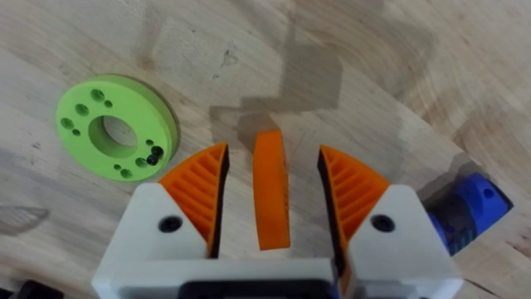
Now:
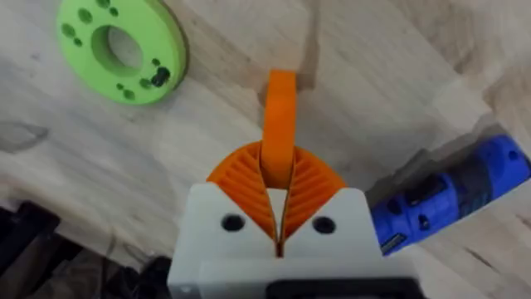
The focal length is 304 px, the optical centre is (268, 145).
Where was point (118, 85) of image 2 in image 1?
[115, 165]
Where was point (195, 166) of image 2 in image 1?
hidden
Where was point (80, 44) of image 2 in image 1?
[78, 134]
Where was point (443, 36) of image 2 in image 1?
[407, 93]
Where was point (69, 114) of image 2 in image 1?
[69, 193]
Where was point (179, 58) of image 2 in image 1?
[171, 136]
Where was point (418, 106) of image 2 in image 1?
[396, 153]
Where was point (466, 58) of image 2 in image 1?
[431, 109]
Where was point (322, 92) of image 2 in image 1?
[306, 150]
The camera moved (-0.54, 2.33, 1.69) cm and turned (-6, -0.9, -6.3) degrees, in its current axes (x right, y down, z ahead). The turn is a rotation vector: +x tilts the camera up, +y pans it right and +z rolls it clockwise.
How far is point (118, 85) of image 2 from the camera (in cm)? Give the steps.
Same point in image 1: (115, 165)
Lens distortion: small
Corrected for the turn = (115, 165) rotated by (6, 0.9, 6.3) degrees = (121, 117)
Shift in y = 117 − 85 = 32 px
Pixels from centre = 117 − 145 = -28 px
Depth = (focal length × move down − pixels from centre × move ahead) ÷ shift = (304 × 2.33 − (-28) × 1.69) ÷ 32 = (708.32 − (-47.32)) ÷ 32 = 755.64 ÷ 32 = 23.6 cm
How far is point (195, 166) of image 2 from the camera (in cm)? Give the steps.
Same point in image 1: hidden, so can't triangulate
Depth by eye ≈ 30.3 cm
